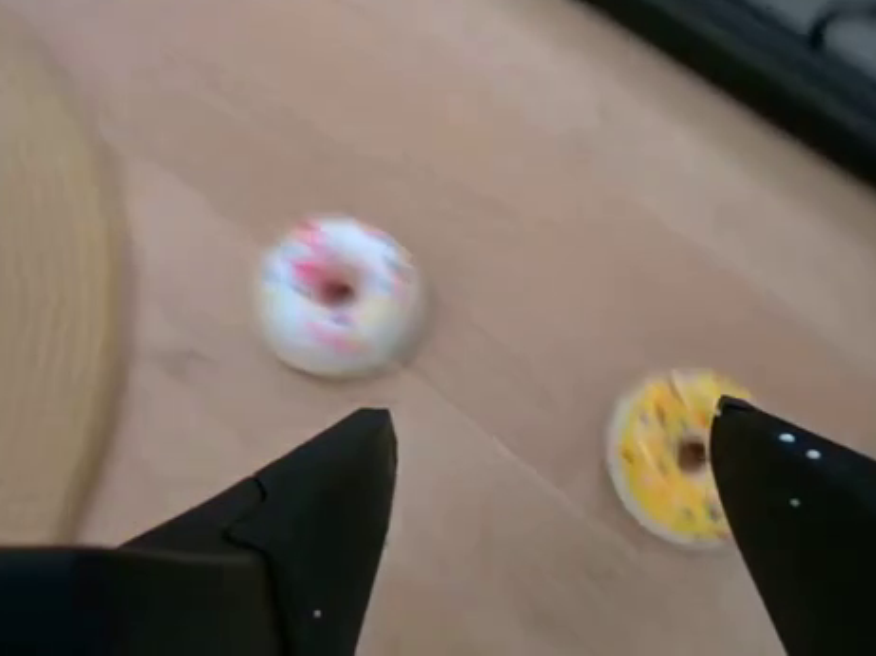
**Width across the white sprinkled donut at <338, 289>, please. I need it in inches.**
2 in.

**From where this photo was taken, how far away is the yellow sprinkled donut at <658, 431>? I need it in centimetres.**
18 cm.

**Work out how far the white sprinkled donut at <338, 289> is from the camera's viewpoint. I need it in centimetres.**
18 cm.

